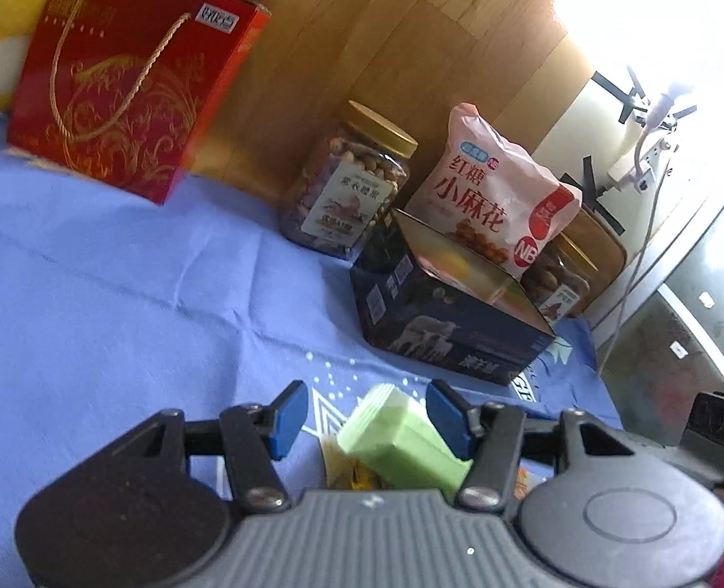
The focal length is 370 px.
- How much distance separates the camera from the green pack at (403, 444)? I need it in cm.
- Roughly 17.0 cm from the viewpoint.
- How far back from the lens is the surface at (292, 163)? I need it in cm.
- 40.7 cm from the camera.
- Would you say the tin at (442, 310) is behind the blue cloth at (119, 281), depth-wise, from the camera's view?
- yes
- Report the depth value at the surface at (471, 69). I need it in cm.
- That's 36.6 cm.
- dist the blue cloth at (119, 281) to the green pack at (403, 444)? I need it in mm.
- About 199 mm apart.
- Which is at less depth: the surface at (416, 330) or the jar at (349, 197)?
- The surface at (416, 330) is closer to the camera.
